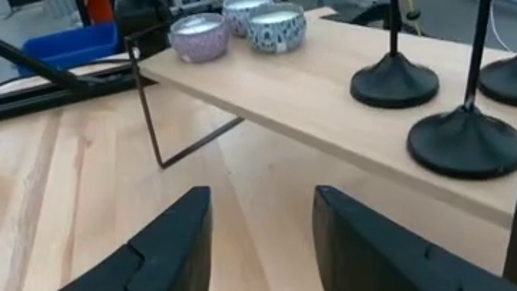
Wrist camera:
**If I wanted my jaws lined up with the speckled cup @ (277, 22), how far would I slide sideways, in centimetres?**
right 5

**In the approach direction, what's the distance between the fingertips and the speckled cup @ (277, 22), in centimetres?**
37

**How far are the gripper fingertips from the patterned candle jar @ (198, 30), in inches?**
16

